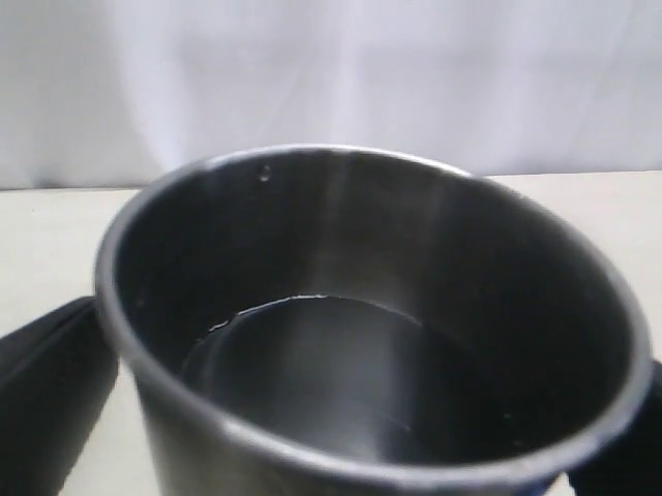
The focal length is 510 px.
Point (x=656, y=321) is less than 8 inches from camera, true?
no
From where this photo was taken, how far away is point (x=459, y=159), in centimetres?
The distance between the lens and point (x=459, y=159) is 47.9 centimetres.
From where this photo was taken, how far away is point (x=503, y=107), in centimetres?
The camera sees point (x=503, y=107) at a depth of 46.3 centimetres.
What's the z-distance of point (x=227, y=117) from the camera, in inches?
Relative to the camera, point (x=227, y=117) sits at a depth of 15.4 inches.
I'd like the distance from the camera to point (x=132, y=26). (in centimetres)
The depth of point (x=132, y=26) is 34.1 centimetres.
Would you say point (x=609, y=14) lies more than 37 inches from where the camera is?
no
